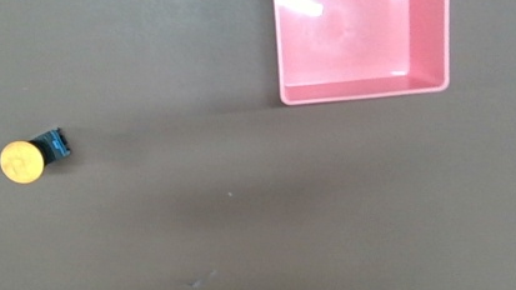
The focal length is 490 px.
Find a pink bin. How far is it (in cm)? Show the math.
Pixel: (364, 28)
Edges: (278, 39), (447, 23)
Span in the image = sqrt((447 - 278)**2 + (39 - 23)**2) = 170 px
Actual span ~ 15.0 cm
Depth = focal length * actual span / span in the image = 490 * 15.0 / 170 = 43.2 cm
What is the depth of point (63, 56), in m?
0.486
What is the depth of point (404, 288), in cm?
53.5
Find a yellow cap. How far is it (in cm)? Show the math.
Pixel: (23, 159)
Edges: (0, 162), (44, 162)
Span in the image = 44 - 0 = 44 px
Actual span ~ 3.9 cm
Depth = focal length * actual span / span in the image = 490 * 3.9 / 44 = 43.4 cm
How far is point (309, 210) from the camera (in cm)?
51.7
